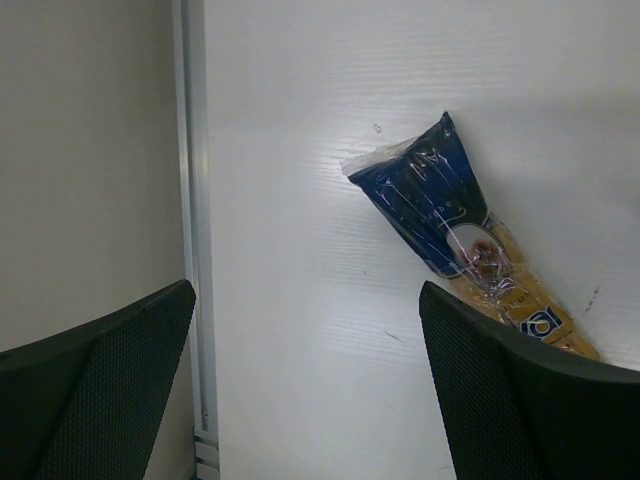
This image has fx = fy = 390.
**Question:** In which direction and by how much should the end effector translate sideways to align with the packet? Give it in meters. Just the number. Use signs: + is right.
**Answer:** 0.070

**Question:** Given the gripper's current pointing direction, how far ahead of the fingertips is the packet? Give it in meters. Just the number.
**Answer:** 0.115

